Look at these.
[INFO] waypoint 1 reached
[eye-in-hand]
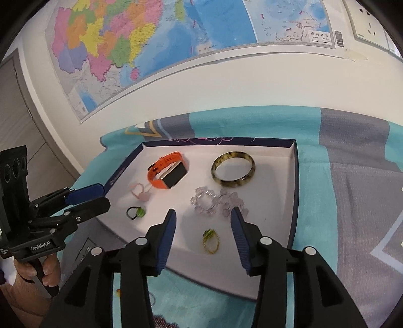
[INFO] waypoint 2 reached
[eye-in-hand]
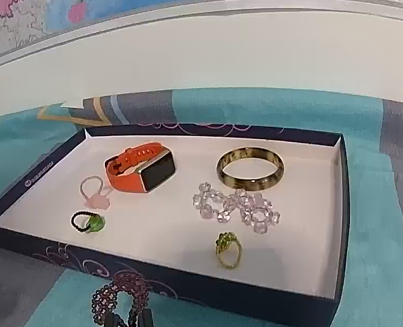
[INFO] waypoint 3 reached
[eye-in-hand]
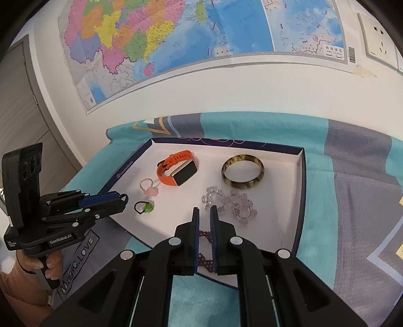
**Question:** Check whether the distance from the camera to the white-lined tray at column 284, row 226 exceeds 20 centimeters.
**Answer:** No.

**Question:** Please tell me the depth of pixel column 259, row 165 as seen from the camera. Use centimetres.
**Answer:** 21.3 centimeters.

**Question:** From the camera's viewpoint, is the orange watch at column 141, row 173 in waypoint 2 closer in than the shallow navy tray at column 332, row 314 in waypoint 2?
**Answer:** No.

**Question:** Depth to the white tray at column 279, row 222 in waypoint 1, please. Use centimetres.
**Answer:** 14.0 centimeters.

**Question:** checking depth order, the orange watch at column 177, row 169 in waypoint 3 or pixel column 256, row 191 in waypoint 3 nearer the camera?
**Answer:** Pixel column 256, row 191 in waypoint 3.

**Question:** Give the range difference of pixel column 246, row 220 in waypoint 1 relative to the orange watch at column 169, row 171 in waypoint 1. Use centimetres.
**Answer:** -6.0 centimeters.

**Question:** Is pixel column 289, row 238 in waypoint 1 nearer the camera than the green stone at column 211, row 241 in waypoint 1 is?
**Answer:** Yes.

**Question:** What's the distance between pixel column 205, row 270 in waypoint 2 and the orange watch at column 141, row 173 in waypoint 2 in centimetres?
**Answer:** 11.2 centimeters.

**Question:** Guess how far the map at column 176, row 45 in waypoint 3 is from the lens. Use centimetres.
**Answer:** 22.5 centimeters.

